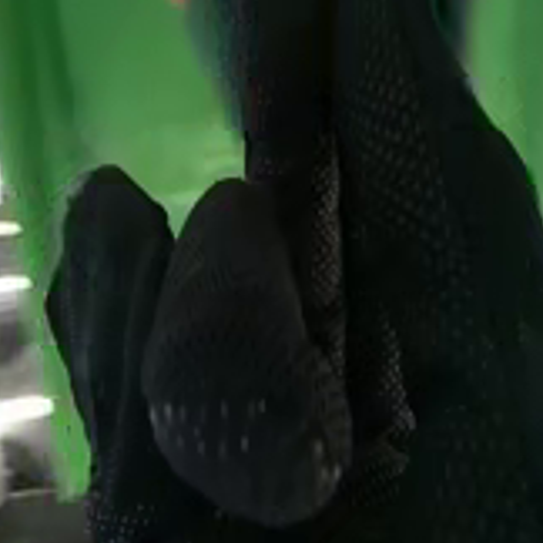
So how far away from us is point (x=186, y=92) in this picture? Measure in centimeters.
The camera is 118.5 cm from point (x=186, y=92).
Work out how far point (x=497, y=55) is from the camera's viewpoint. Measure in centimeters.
Approximately 120.0 cm.
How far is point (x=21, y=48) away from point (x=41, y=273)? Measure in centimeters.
I get 39.8 cm.
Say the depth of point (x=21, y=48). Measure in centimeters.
About 110.4 cm.
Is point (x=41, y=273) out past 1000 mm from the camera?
Yes.
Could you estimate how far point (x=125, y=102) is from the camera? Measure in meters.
Close to 1.162 m.
